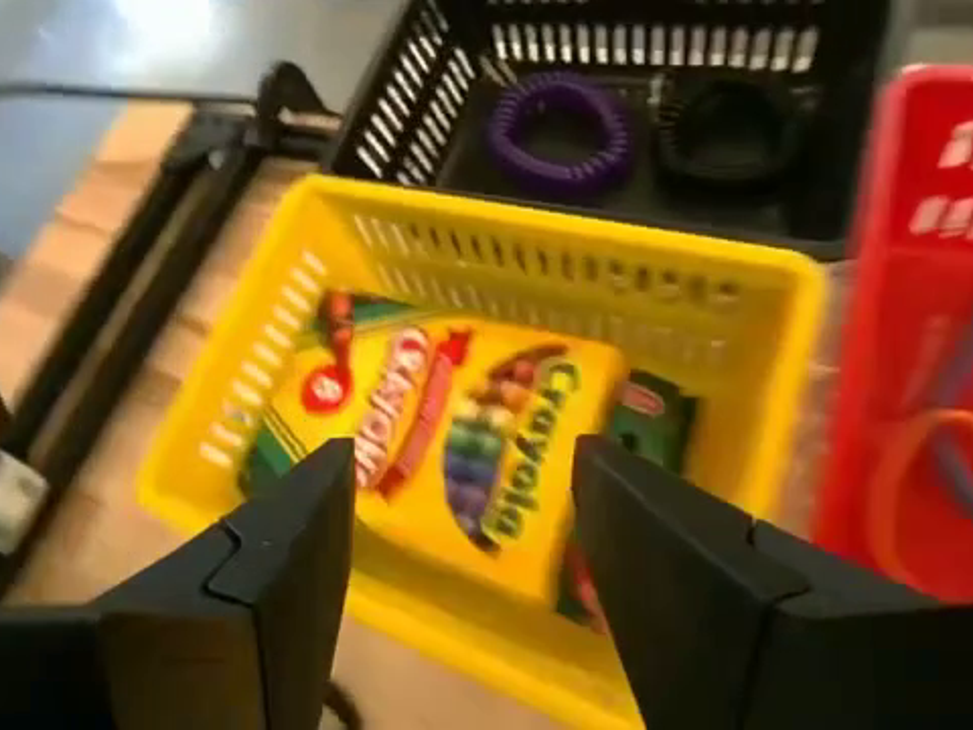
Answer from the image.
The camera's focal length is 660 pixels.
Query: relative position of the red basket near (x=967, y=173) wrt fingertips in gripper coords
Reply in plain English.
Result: 13.4 centimetres right, 4.2 centimetres up and 8.3 centimetres forward.
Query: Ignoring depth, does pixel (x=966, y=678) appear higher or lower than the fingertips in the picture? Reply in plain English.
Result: Pixel (x=966, y=678) is lower in the picture.
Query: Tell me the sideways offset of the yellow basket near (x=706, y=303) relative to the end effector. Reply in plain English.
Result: Close to 6.5 centimetres right.
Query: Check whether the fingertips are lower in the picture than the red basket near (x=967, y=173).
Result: Yes.
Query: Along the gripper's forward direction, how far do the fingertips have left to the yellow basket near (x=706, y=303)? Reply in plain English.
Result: About 7.2 centimetres along the axis.
